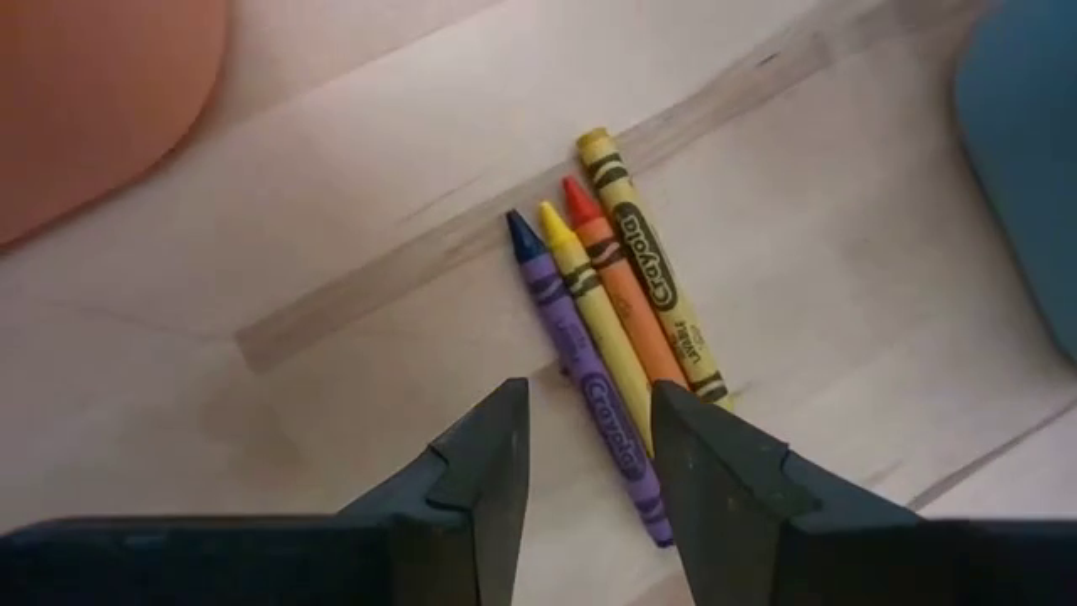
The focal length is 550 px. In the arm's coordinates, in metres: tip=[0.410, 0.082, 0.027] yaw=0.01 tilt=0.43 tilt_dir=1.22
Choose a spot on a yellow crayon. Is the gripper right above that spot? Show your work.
Yellow crayon: pixel (596, 145)
Where the gripper would land: (564, 389)
Gap right in the image ≈ 0.007 m
Gap up in the image ≈ 0.061 m
Image right, in the arm's axes = (cos(yaw), sin(yaw)) = (cos(0.01), sin(0.01)) = (1.000, 0.010)
Image up, in the arm's axes = (-sin(yaw), cos(yaw)) = (-0.010, 1.000)
Move = gap right * image right + gap up * image up = 0.007 * (1.000, 0.010) + 0.061 * (-0.010, 1.000) = (0.006, 0.061) m
Target = tip + move = (0.410, 0.082) + (0.006, 0.061) = (0.416, 0.143) m
Distance to move = sqrt(0.006^2 + 0.061^2) = 0.061 m
Lined up (within 0.02 m)? 0.061 >= 0.02, so no
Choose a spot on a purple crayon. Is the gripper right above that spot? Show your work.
Purple crayon: pixel (562, 320)
Where the gripper would land: (564, 389)
Gap right in the image ≈ -0.001 m
Gap up in the image ≈ 0.017 m
Image right, in the arm's axes = (cos(yaw), sin(yaw)) = (cos(0.01), sin(0.01)) = (1.000, 0.010)
Image up, in the arm's axes = (-sin(yaw), cos(yaw)) = (-0.010, 1.000)
Move = gap right * image right + gap up * image up = -0.001 * (1.000, 0.010) + 0.017 * (-0.010, 1.000) = (-0.001, 0.017) m
Target = tip + move = (0.410, 0.082) + (-0.001, 0.017) = (0.409, 0.099) m
Distance to move = sqrt((-0.001)^2 + 0.017^2) = 0.017 m
Lined up (within 0.02 m)? 0.017 < 0.02, so yes
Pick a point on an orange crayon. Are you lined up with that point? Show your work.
Orange crayon: pixel (593, 228)
Where the gripper would land: (564, 389)
Gap right in the image ≈ 0.006 m
Gap up in the image ≈ 0.040 m
Image right, in the arm's axes = (cos(yaw), sin(yaw)) = (cos(0.01), sin(0.01)) = (1.000, 0.010)
Image up, in the arm's axes = (-sin(yaw), cos(yaw)) = (-0.010, 1.000)
Move = gap right * image right + gap up * image up = 0.006 * (1.000, 0.010) + 0.040 * (-0.010, 1.000) = (0.006, 0.040) m
Target = tip + move = (0.410, 0.082) + (0.006, 0.040) = (0.416, 0.122) m
Distance to move = sqrt(0.006^2 + 0.040^2) = 0.040 m
Lined up (within 0.02 m)? 0.040 >= 0.02, so no
